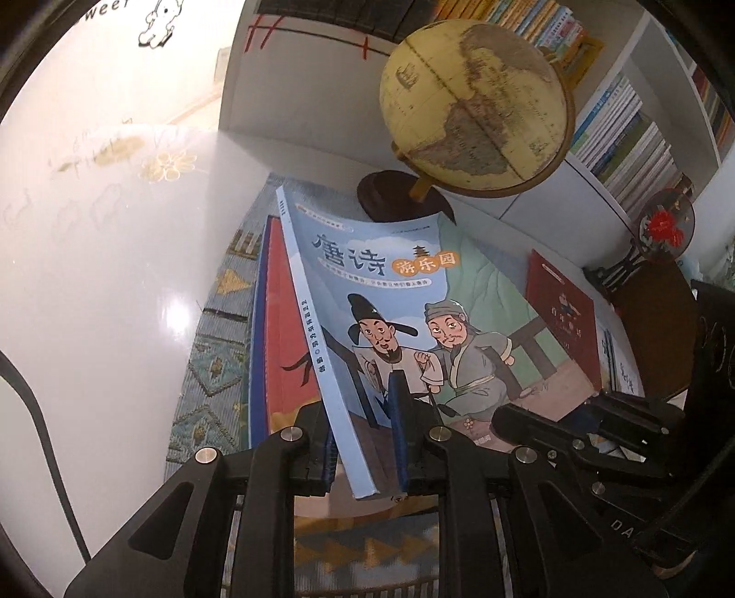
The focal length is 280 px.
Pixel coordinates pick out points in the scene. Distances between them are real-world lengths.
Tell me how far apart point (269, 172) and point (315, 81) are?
0.143 metres

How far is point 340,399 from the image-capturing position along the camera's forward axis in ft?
0.292

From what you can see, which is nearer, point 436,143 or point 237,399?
point 237,399

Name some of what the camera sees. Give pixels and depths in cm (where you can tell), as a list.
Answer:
- blue picture book (390, 285): 19.5 cm
- globe (477, 106): 15.5 cm
- patterned mat (216, 359): 16.8 cm
- glossy white tabletop (115, 276)
- red-covered book (285, 322)

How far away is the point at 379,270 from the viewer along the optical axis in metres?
0.203

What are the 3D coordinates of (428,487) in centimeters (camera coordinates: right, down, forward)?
(1.8, 5.0, 6.4)

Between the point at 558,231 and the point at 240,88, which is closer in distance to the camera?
the point at 240,88

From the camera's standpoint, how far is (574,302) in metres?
0.381

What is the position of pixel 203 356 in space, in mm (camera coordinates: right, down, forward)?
(-108, 33, 166)

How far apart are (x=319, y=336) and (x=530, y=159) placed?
0.222 m

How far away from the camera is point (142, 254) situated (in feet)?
0.601

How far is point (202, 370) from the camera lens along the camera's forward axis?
0.526 ft

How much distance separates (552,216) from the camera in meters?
0.438

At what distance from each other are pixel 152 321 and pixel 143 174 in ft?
0.689

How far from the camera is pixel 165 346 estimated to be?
6.20 inches

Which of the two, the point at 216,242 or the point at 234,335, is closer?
the point at 234,335

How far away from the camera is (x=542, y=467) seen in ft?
0.185

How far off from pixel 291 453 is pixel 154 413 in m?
0.130
